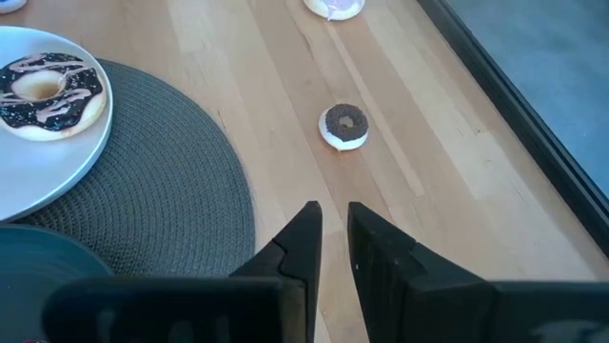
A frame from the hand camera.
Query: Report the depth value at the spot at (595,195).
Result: Maybe 33cm.
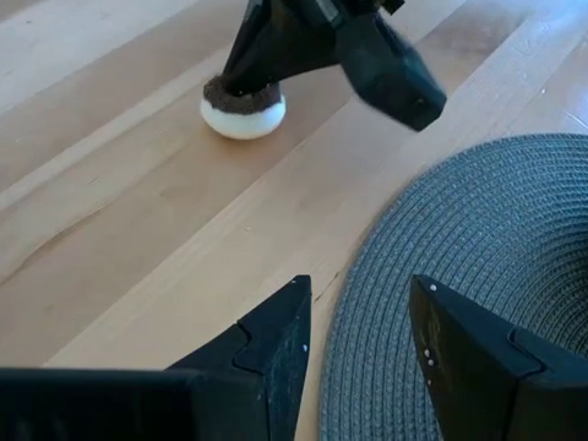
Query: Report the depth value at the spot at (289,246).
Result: Maybe 23cm.
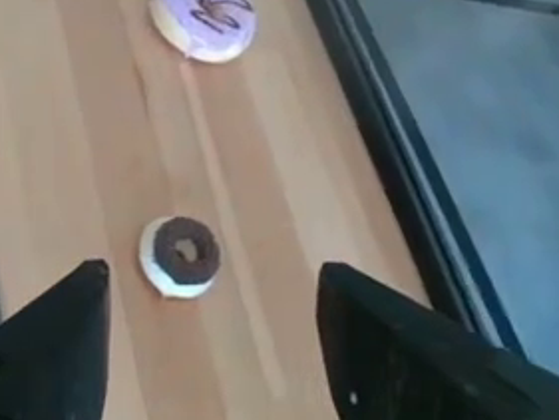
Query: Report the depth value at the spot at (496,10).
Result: Maybe 273cm.
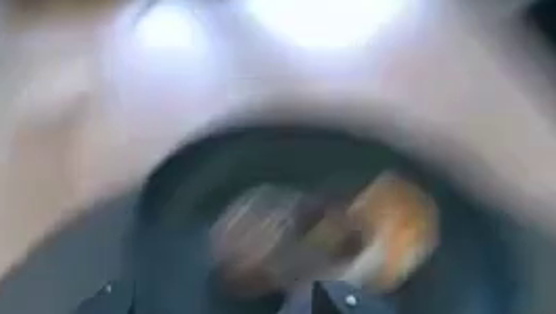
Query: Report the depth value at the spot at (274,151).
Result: Maybe 40cm.
